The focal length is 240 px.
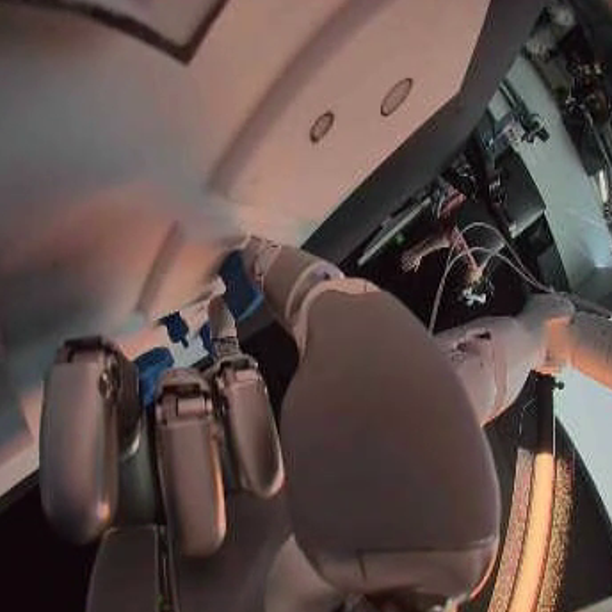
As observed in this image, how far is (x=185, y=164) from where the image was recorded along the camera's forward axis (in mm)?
68

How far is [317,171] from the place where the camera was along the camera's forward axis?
12.7 cm

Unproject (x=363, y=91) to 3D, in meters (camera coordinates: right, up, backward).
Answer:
(0.025, 0.073, -0.088)

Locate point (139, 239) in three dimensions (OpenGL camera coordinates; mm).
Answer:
(-59, 21, -74)

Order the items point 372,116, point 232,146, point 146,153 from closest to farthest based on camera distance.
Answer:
point 146,153 < point 232,146 < point 372,116

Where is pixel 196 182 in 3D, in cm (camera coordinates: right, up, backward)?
(-3.8, 3.6, -7.7)

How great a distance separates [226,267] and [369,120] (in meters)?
0.099

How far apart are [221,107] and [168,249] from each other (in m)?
0.051

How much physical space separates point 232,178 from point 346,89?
2.05 inches

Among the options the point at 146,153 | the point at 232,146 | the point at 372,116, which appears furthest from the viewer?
the point at 372,116

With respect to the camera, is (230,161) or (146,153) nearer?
(146,153)

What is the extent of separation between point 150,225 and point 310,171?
8.1 centimetres

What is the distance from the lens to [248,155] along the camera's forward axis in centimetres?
8.0

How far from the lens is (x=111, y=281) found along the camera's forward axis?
0.075 m

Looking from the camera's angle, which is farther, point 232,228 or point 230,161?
point 232,228

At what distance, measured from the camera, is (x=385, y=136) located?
143 millimetres

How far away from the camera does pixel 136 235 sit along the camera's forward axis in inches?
2.82

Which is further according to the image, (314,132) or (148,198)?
(314,132)

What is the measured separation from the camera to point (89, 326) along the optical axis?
7.9 cm

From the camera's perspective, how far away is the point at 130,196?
59mm

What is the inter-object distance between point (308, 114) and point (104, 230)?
7.7cm

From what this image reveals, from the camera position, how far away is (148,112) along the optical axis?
0.150 ft

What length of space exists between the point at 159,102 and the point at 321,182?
10.7 cm
